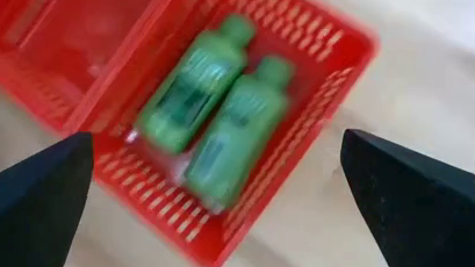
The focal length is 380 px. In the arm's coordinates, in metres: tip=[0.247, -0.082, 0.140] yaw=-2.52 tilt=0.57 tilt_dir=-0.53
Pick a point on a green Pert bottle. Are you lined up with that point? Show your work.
Green Pert bottle: pixel (230, 148)
Spot straight below the gripper: (259, 151)
Gap right in the image ≈ -0.017 m
Gap up in the image ≈ 0.002 m
Image right, in the arm's axes = (cos(yaw), sin(yaw)) = (cos(-2.52), sin(-2.52)) = (-0.813, -0.582)
Image up, in the arm's axes = (-sin(yaw), cos(yaw)) = (0.582, -0.813)
Move = gap right * image right + gap up * image up = -0.017 * (-0.813, -0.582) + 0.002 * (0.582, -0.813) = (0.015, 0.008) m
Target = tip + move = (0.247, -0.082) + (0.015, 0.008) = (0.262, -0.074) m
Length of the move = sqrt(0.015^2 + 0.008^2) = 0.017 m
Lined up (within 0.02 m)? 0.017 < 0.02, so yes
